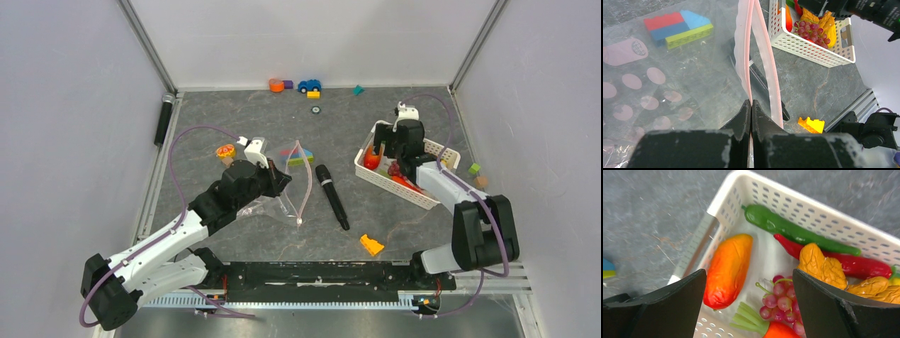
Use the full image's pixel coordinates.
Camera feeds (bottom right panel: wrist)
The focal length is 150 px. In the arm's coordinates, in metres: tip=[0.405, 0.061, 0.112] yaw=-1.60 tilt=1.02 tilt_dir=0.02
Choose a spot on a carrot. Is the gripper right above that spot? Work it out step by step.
Carrot: at (771, 331)
Going straight down, the gripper lands at: (753, 272)
Gap right in the image ≈ 0.024 m
Gap up in the image ≈ -0.078 m
Image right, in the arm's axes = (cos(yaw), sin(yaw)) = (cos(-1.60), sin(-1.60)) = (-0.029, -1.000)
Image up, in the arm's axes = (-sin(yaw), cos(yaw)) = (1.000, -0.029)
Move = gap right · image right + gap up · image up = 0.024 · (-0.029, -1.000) + (-0.078) · (1.000, -0.029) = (-0.079, -0.022) m
New position = tip + move = (0.405, 0.061) + (-0.079, -0.022) = (0.326, 0.039) m
Distance to move = √((-0.079)² + (-0.022)²) = 0.082 m
Lined up (within 0.02 m)? 0.082 ≥ 0.02, so no
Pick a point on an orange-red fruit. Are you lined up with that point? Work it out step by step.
Orange-red fruit: at (729, 270)
Going straight down, the gripper lands at: (753, 272)
Gap right in the image ≈ -0.030 m
Gap up in the image ≈ 0.003 m
Image right, in the arm's axes = (cos(yaw), sin(yaw)) = (cos(-1.60), sin(-1.60)) = (-0.029, -1.000)
Image up, in the arm's axes = (-sin(yaw), cos(yaw)) = (1.000, -0.029)
Move = gap right · image right + gap up · image up = -0.030 · (-0.029, -1.000) + 0.003 · (1.000, -0.029) = (0.004, 0.030) m
New position = tip + move = (0.405, 0.061) + (0.004, 0.030) = (0.409, 0.091) m
Distance to move = √(0.004² + 0.030²) = 0.030 m
Lined up (within 0.02 m)? 0.030 ≥ 0.02, so no
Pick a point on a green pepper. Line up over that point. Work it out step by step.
Green pepper: at (799, 231)
Going straight down, the gripper lands at: (753, 272)
Gap right in the image ≈ 0.067 m
Gap up in the image ≈ 0.059 m
Image right, in the arm's axes = (cos(yaw), sin(yaw)) = (cos(-1.60), sin(-1.60)) = (-0.029, -1.000)
Image up, in the arm's axes = (-sin(yaw), cos(yaw)) = (1.000, -0.029)
Move = gap right · image right + gap up · image up = 0.067 · (-0.029, -1.000) + 0.059 · (1.000, -0.029) = (0.057, -0.069) m
New position = tip + move = (0.405, 0.061) + (0.057, -0.069) = (0.462, -0.008) m
Distance to move = √(0.057² + (-0.069)²) = 0.089 m
Lined up to begin with (within 0.02 m)? 0.089 ≥ 0.02, so no
